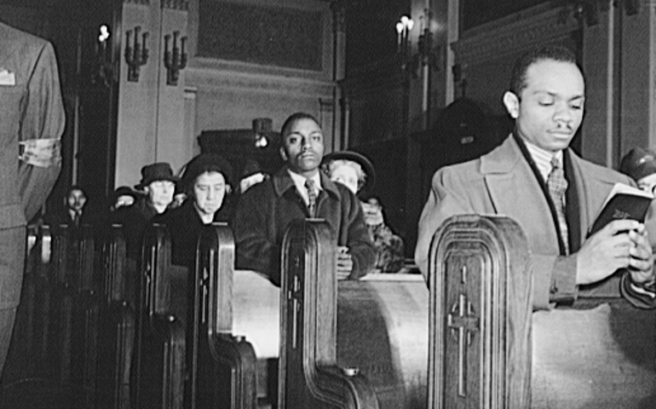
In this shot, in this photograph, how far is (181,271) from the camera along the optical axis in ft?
6.64

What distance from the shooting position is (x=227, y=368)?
1581 mm

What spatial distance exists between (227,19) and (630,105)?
13.4 feet

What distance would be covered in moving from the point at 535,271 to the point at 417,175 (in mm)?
4863

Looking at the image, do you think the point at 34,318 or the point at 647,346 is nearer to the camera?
the point at 647,346

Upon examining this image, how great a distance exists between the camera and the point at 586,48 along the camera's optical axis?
4113 millimetres

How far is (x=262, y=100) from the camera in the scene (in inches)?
282

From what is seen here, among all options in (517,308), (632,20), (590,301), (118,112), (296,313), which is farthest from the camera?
(118,112)

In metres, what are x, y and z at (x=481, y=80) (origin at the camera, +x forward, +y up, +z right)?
(5.28, 0.80, 0.99)

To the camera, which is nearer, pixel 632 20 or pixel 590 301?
pixel 590 301

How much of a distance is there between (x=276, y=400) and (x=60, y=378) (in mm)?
1356

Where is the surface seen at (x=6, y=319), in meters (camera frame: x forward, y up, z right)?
(1.47, -0.20, -0.57)

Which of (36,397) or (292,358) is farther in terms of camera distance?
(36,397)

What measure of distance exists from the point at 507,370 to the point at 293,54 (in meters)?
6.59

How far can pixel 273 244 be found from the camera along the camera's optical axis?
7.43 ft

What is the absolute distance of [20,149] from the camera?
144 cm

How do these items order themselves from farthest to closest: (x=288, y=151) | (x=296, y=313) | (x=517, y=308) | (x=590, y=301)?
(x=288, y=151) → (x=296, y=313) → (x=590, y=301) → (x=517, y=308)

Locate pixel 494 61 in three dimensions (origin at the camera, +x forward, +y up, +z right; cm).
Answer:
(511, 89, 104)

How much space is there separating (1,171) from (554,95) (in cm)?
93

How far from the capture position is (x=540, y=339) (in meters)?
1.22

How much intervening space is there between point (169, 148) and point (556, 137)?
5368mm

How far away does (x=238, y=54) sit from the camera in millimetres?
7051

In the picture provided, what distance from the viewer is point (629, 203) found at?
1.10 m
